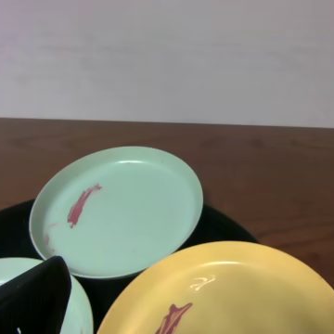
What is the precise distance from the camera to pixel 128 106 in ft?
2.022

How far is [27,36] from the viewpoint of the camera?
562mm

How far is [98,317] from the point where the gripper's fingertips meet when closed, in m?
0.200

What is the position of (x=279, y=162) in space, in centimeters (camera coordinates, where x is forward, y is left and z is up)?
(48.0, -18.8, 0.8)

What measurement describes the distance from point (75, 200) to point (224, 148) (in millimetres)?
272

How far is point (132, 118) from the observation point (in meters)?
0.630

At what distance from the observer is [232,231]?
32.4cm

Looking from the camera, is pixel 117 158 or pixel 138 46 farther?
pixel 138 46

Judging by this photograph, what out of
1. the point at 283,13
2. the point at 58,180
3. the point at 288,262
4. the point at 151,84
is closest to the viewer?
the point at 288,262

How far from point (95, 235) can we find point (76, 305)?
0.274 ft

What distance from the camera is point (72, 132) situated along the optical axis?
59.1cm

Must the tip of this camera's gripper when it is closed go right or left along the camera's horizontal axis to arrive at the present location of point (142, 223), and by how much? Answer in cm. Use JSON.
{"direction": "left", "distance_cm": 3.8}

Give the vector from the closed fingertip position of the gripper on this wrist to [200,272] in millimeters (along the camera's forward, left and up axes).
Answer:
(167, -17, -57)

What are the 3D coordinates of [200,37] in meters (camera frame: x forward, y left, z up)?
(0.532, -0.060, 0.231)

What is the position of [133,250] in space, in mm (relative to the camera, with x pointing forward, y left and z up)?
(305, 32, -83)

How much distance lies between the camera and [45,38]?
0.561m

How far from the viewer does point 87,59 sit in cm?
57.5

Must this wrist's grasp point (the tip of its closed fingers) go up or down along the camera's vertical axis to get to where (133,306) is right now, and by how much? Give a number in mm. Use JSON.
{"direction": "down", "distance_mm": 74}

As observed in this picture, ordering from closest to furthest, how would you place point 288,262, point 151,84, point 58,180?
point 288,262, point 58,180, point 151,84

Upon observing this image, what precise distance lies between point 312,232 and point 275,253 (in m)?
0.107

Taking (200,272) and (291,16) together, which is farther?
(291,16)

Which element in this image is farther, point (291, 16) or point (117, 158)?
point (291, 16)

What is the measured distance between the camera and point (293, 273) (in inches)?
9.55

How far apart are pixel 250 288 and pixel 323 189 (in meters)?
0.235

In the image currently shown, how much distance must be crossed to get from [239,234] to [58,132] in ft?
1.354

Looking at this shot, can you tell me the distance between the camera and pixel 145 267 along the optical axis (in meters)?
0.285

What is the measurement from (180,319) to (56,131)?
0.459 m
